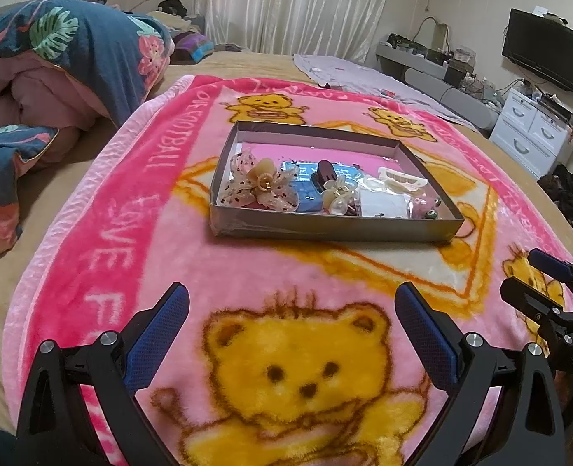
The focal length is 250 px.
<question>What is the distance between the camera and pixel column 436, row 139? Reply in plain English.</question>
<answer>Roughly 58.5 cm from the viewpoint.</answer>
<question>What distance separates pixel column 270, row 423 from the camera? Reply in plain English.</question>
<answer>Depth: 13.3 cm.</answer>
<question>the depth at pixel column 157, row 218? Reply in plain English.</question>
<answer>I'd estimate 25.8 cm.</answer>
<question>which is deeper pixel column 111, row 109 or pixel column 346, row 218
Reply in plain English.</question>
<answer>Pixel column 111, row 109 is further away.</answer>
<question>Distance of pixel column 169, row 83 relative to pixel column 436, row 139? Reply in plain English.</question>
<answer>Somewhere around 87.0 cm.</answer>
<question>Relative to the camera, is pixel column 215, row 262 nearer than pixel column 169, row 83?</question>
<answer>yes</answer>
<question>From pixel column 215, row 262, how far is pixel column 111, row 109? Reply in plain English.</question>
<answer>~35.8 cm</answer>
